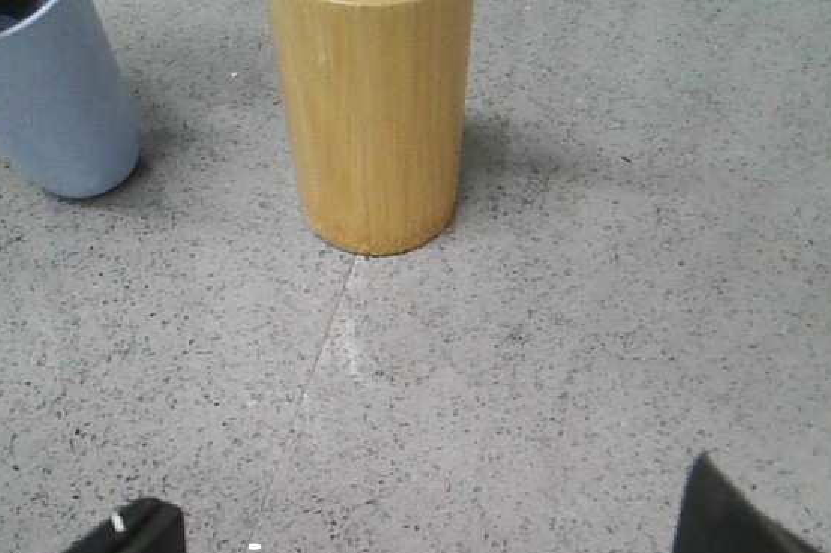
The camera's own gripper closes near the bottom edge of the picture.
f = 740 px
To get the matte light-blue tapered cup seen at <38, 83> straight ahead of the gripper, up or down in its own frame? up
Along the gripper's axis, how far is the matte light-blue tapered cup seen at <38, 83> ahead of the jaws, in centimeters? 23.4
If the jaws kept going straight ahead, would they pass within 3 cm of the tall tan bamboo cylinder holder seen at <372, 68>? no
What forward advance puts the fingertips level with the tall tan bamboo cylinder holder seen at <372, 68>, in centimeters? 19.5
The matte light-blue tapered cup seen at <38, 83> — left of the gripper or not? yes
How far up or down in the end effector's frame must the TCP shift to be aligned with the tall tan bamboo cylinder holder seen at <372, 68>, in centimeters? 7.0 up
